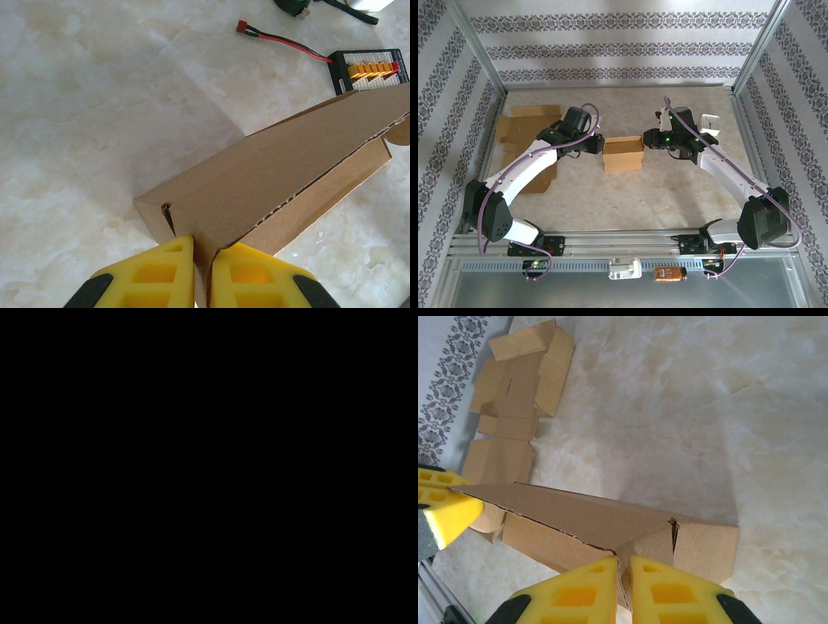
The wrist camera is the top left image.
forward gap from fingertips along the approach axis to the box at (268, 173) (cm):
2.1
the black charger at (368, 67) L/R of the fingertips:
right
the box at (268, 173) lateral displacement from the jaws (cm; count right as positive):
+2.7
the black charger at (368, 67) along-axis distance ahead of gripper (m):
0.317
